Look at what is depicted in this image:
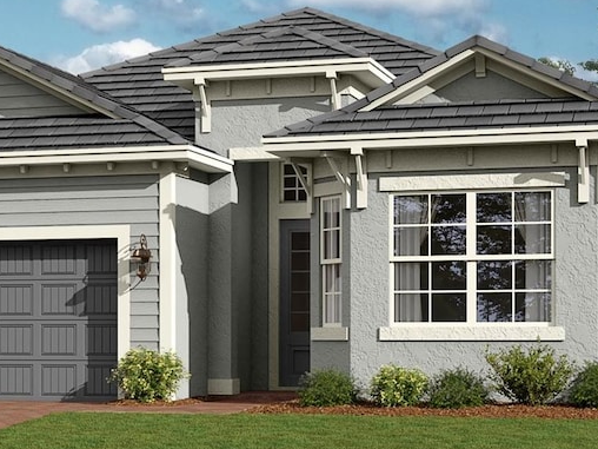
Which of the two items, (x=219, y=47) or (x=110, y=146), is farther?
(x=219, y=47)

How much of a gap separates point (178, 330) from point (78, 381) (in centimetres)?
154

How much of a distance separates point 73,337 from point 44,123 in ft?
10.1

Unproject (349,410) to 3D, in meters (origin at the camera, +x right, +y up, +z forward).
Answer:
(0.59, -2.19, 16.43)

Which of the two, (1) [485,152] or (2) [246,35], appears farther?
(2) [246,35]

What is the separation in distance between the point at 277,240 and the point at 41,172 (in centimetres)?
390

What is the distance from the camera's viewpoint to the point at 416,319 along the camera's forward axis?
1720 centimetres

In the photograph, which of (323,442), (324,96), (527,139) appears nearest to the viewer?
(323,442)

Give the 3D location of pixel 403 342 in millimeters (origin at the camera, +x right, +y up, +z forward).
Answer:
(1272, -1441, 17117)

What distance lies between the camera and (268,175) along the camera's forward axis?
20.8 m

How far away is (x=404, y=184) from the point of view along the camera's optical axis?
17238 mm

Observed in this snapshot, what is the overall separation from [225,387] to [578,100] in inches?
248

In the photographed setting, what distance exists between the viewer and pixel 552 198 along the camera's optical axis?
17.0 metres

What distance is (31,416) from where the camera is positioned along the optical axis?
1572cm

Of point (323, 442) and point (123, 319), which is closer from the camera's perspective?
point (323, 442)

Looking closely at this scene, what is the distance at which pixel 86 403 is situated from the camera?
18.4 meters

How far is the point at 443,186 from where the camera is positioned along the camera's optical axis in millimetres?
17139

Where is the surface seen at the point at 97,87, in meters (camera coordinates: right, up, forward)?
(-3.30, 2.23, 22.54)

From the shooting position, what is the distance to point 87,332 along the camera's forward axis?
18.7 metres

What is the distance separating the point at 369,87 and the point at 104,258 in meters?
4.76

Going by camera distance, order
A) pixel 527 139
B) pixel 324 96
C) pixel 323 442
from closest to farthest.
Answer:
pixel 323 442
pixel 527 139
pixel 324 96

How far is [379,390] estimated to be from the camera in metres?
16.8

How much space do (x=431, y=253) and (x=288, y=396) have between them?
137 inches
